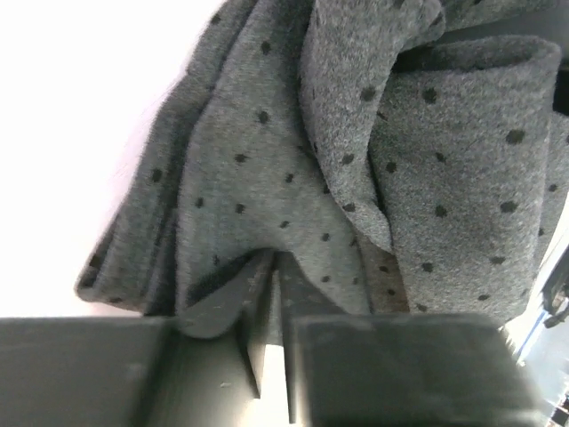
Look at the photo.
The spot at pixel (x=65, y=108) is at a depth of 9.2 centimetres.
The camera is separated from the spot at pixel (x=511, y=213) by 10.5 centimetres.
The estimated depth of the spot at pixel (x=100, y=102) from the camera is 9.7 centimetres.
The spot at pixel (x=484, y=291) is at a depth of 12.5 centimetres.
Going straight from the spot at pixel (x=540, y=166) to the spot at pixel (x=321, y=137) covers 6.3 centimetres.
The distance from the camera to the spot at pixel (x=540, y=166) is 9.7 centimetres.
Relative to the camera, the spot at pixel (x=321, y=137) sits at a depth of 11.0 centimetres.
